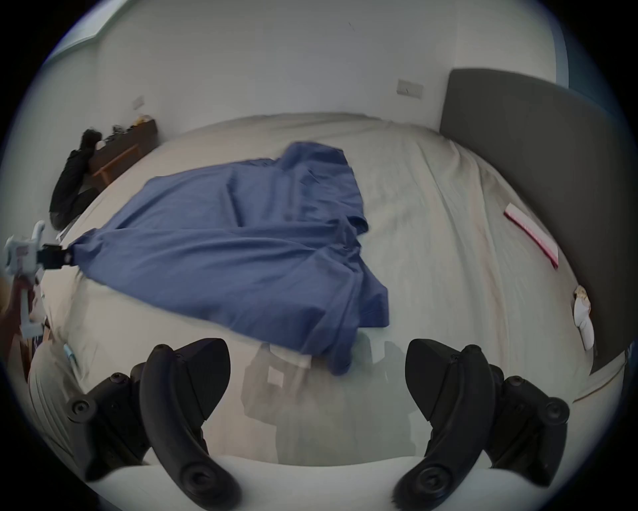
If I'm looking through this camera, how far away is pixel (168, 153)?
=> approximately 0.651 m
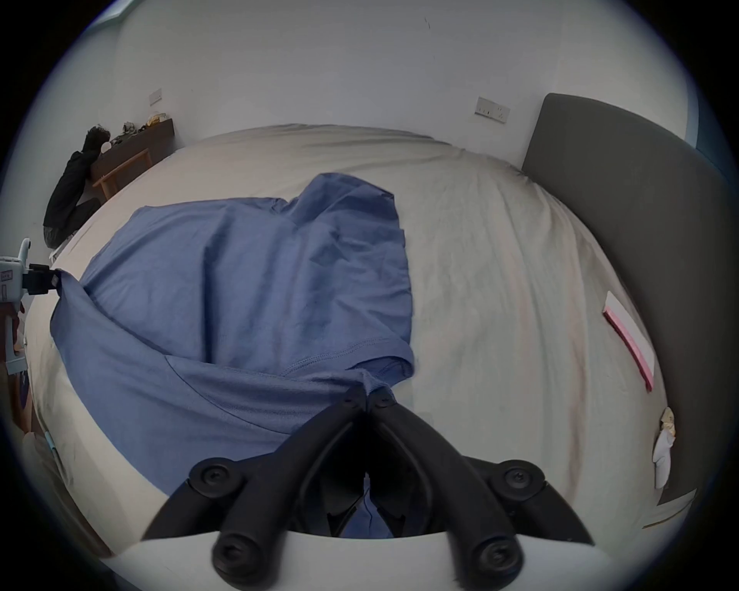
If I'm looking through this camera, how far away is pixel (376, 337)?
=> approximately 0.175 m
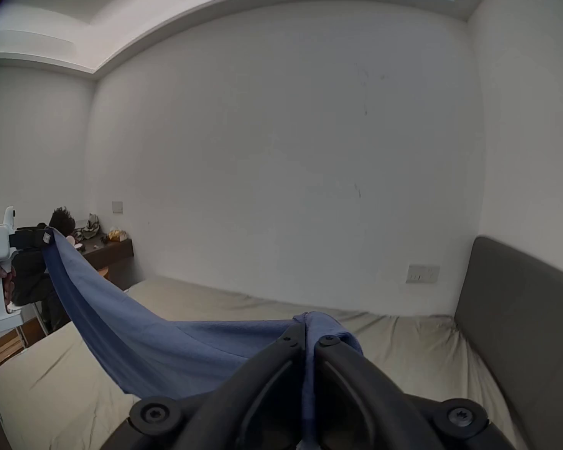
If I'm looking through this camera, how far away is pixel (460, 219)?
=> approximately 0.831 m
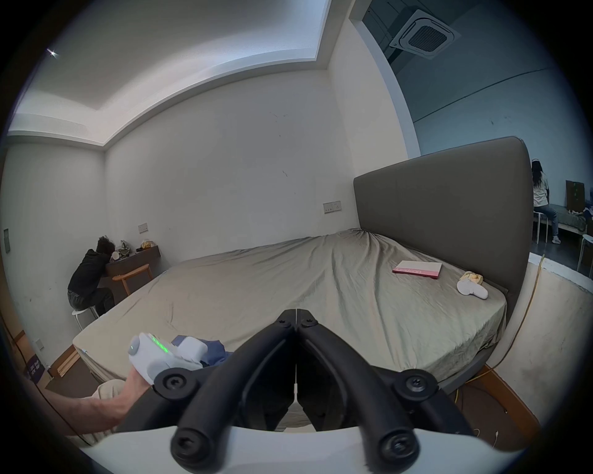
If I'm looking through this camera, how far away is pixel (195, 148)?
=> approximately 1.471 m
